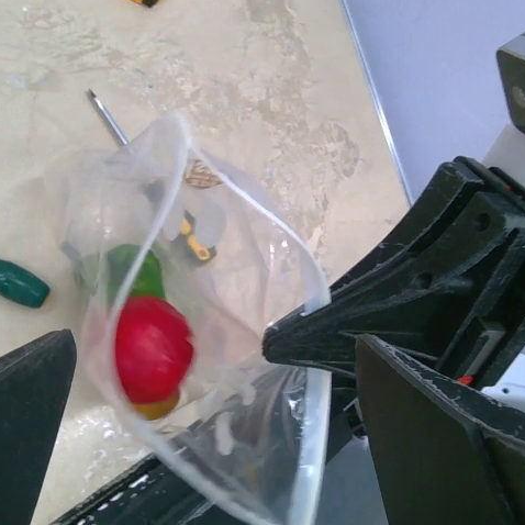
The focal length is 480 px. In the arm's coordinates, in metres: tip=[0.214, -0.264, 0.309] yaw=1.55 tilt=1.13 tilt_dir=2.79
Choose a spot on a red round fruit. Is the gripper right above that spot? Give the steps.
Red round fruit: pixel (154, 352)
Spot straight below the gripper: (20, 348)
Offset right in the image ≈ 0.056 m
Offset up in the image ≈ -0.003 m
Image right, in the arm's axes = (cos(yaw), sin(yaw)) = (cos(1.55), sin(1.55)) = (0.021, 1.000)
Image up, in the arm's axes = (-sin(yaw), cos(yaw)) = (-1.000, 0.021)
Move = offset right × image right + offset up × image up = 0.056 × (0.021, 1.000) + (-0.003) × (-1.000, 0.021) = (0.004, 0.056) m
Target = tip + move = (0.214, -0.264) + (0.004, 0.056) = (0.218, -0.208) m
Length of the move = √(0.004² + 0.056²) = 0.056 m
Lined up (within 0.02 m)? 0.056 ≥ 0.02, so no
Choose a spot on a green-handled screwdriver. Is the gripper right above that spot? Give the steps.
Green-handled screwdriver: pixel (6, 277)
Spot straight below the gripper: (20, 348)
Offset right in the image ≈ -0.019 m
Offset up in the image ≈ 0.054 m
Image right, in the arm's axes = (cos(yaw), sin(yaw)) = (cos(1.55), sin(1.55)) = (0.021, 1.000)
Image up, in the arm's axes = (-sin(yaw), cos(yaw)) = (-1.000, 0.021)
Move = offset right × image right + offset up × image up = -0.019 × (0.021, 1.000) + 0.054 × (-1.000, 0.021) = (-0.054, -0.018) m
Target = tip + move = (0.214, -0.264) + (-0.054, -0.018) = (0.160, -0.282) m
Length of the move = √((-0.054)² + (-0.018)²) = 0.057 m
Lined up (within 0.02 m)? 0.057 ≥ 0.02, so no
